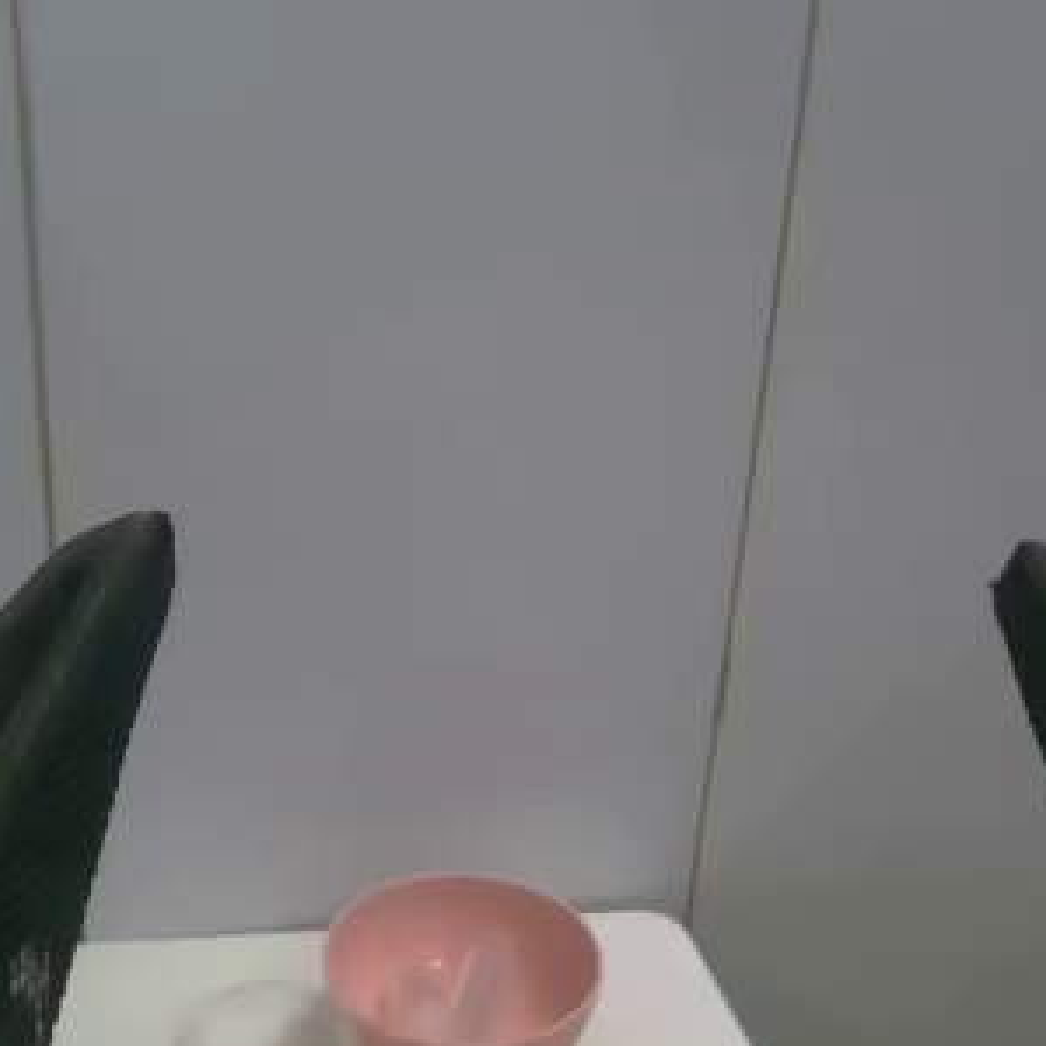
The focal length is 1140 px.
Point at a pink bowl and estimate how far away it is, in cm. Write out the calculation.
Pixel: (414, 921)
Edges: (334, 993), (596, 993)
Span in the image = 596 - 334 = 262 px
Real span ~ 14.0 cm
Distance from the camera = focal length * real span / span in the image = 1140 * 14.0 / 262 = 60.9 cm
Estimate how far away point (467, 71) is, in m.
0.575
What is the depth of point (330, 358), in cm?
61.0
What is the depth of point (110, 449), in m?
0.604
